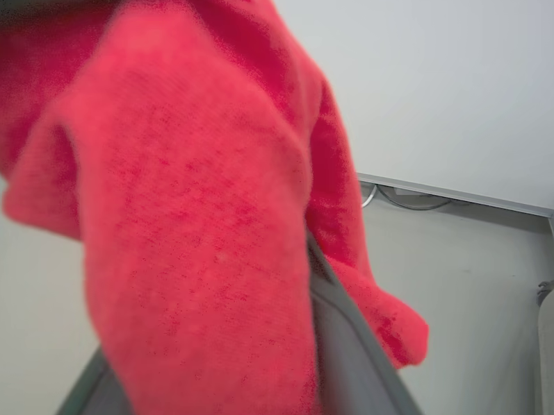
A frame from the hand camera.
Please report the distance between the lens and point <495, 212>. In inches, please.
30.5
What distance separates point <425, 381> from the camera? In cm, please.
51.9
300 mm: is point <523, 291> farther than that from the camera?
yes
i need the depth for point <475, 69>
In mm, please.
556
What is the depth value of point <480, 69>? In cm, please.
55.3
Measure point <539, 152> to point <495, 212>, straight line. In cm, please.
20.0
